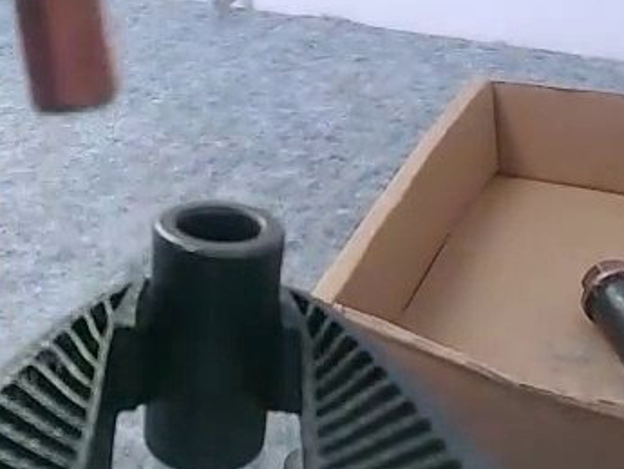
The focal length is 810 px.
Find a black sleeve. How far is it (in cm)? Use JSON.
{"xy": [212, 317], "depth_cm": 11.1}
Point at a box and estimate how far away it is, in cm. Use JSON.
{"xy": [444, 191], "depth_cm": 27.5}
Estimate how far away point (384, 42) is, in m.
0.471
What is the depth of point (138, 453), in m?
0.215
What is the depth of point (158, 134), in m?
0.386
